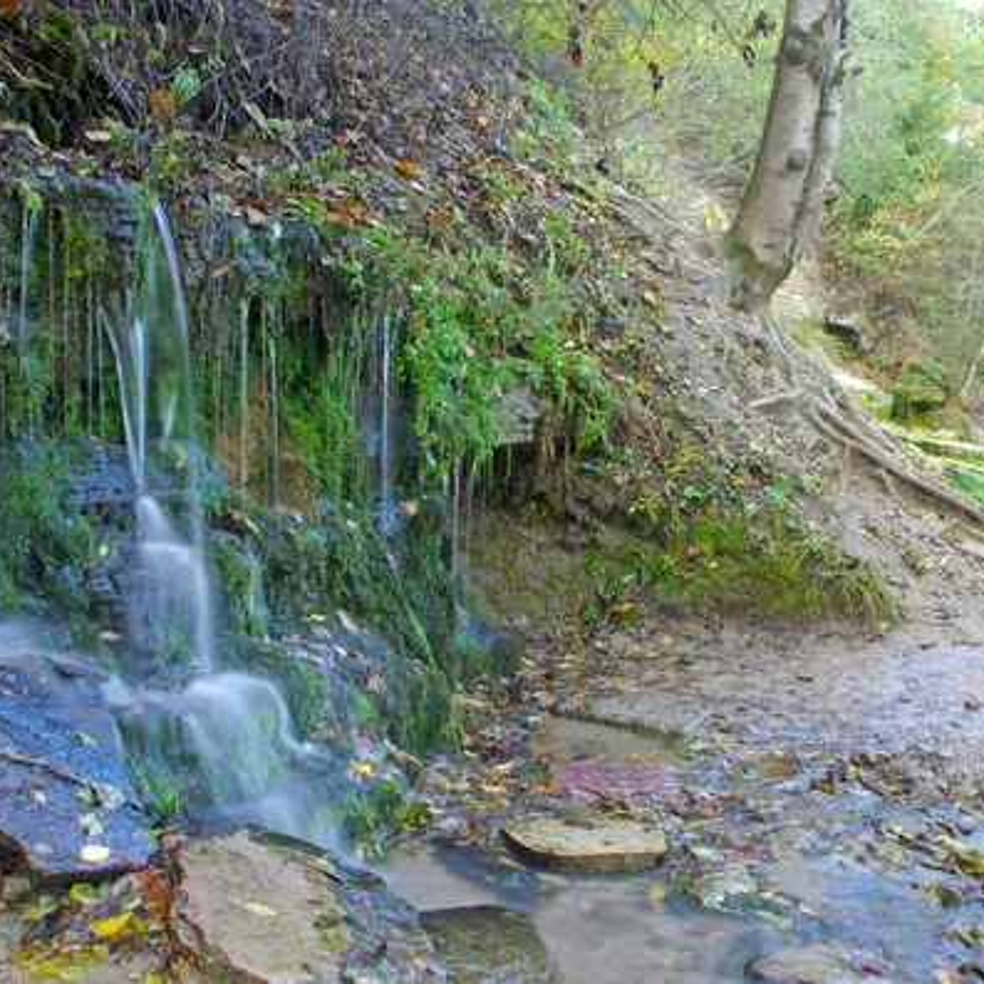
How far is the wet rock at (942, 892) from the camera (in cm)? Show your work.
Opposite edges: (923, 880), (960, 905)
Physical span: about 19.4 cm
Span in pixels = sqrt((960 - 923)^2 + (905 - 880)^2) = 45 px
Focal length: about 1060 px
Depth = focal length * physical span / span in pixels = 1060 * 19.4 / 45 = 457.0 cm
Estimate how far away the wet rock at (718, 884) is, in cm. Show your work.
Opposite edges: (685, 887), (759, 888)
Physical span: about 32.2 cm
Span in pixels = sqrt((759 - 685)^2 + (888 - 887)^2) = 74 px
Depth = focal length * physical span / span in pixels = 1060 * 32.2 / 74 = 461.2 cm
